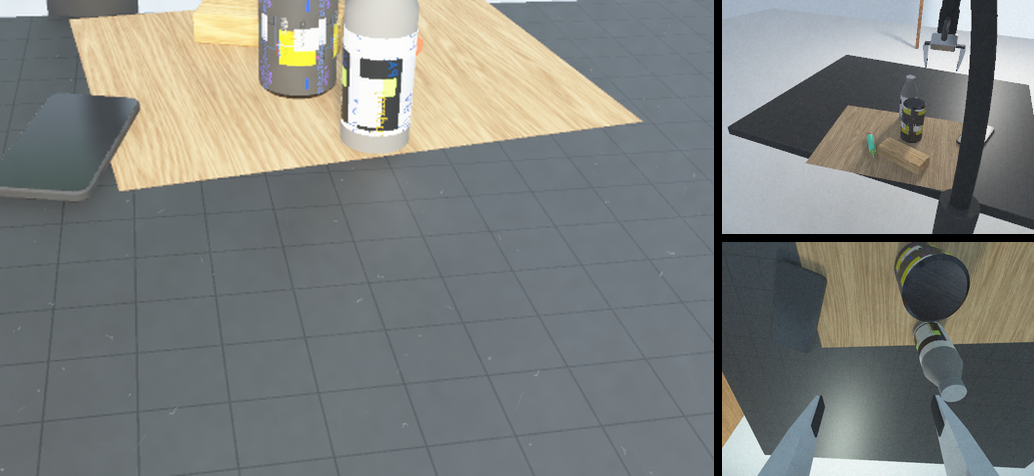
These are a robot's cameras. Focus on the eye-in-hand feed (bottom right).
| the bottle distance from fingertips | 13.1 cm |
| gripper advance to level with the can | 8.9 cm |
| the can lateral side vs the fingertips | right |
